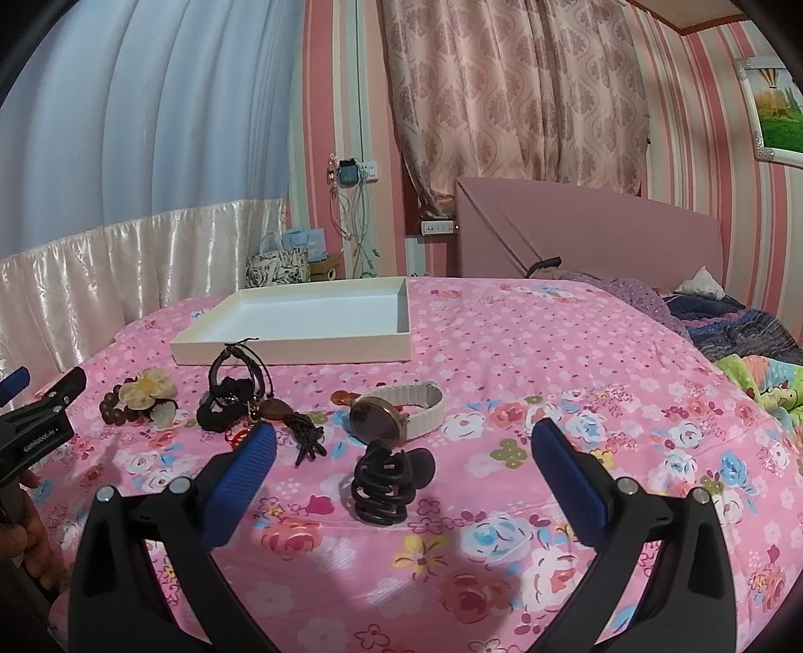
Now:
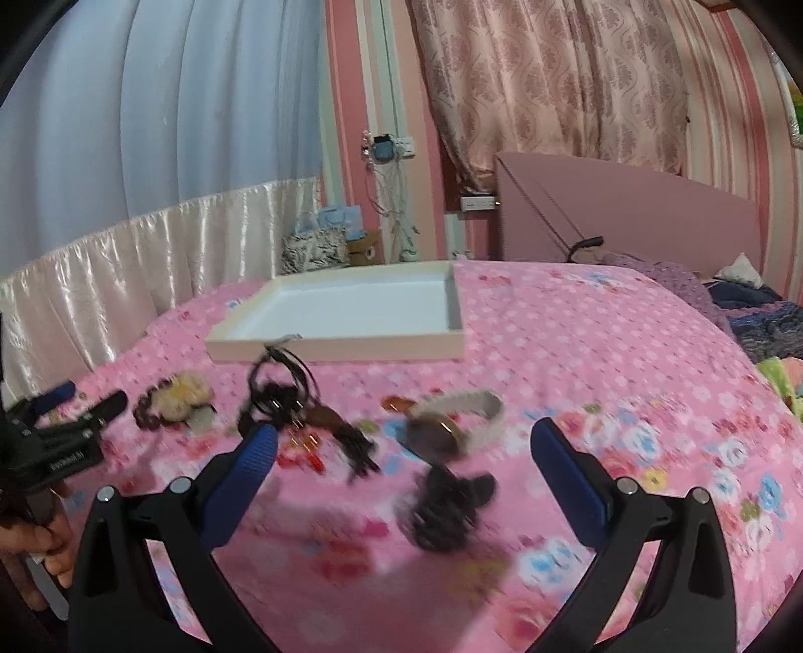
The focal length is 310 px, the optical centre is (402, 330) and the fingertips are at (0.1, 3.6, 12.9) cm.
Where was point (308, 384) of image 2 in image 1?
[264, 381]
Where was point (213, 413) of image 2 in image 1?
[176, 409]
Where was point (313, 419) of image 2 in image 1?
[267, 412]
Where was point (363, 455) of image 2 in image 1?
[311, 441]
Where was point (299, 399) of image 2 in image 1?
[255, 394]
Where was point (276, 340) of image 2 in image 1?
[237, 342]
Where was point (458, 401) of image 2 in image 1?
[401, 393]
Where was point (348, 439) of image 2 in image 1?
[298, 426]
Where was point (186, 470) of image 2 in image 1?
[149, 459]
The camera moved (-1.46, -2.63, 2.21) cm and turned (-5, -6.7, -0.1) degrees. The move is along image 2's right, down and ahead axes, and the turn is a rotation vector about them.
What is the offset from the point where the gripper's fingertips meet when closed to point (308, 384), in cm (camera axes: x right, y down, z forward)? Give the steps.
Match in image 1: (264, 381)
Lens distortion: small
With the camera's turn undone = (264, 381) rotated by (5, 6.7, 0.1) degrees = (307, 352)
Parallax in y = 352 - 384 = -32 px
Pixels from centre = 352 - 330 = 22 px
Depth = (focal length * move down - pixels from centre * move ahead) / parallax = (310 * (-2.63) - 22 * 2.21) / (-32) = (-815.3 - 48.62) / (-32) = -863.92 / (-32) = 27.0 cm
Right of the camera ≈ -8.6 cm
Down from the camera ≈ 4.9 cm
Offset = (right, down, depth) - fingertips = (-8.6, 4.9, 27.0) - (0.1, 3.6, 12.9) = (-8.7, 1.3, 14.1) cm
Between the fingers? no
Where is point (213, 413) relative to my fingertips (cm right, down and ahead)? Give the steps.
Match in image 1: (176, 409)
Lens distortion: too large to triangulate
Estimated depth ≈ 26.4 cm
Right of the camera ≈ -19.1 cm
Down from the camera ≈ 8.4 cm
Offset = (right, down, depth) - fingertips = (-19.1, 8.4, 26.4) - (0.1, 3.6, 12.9) = (-19.2, 4.8, 13.5) cm
Between the fingers? no
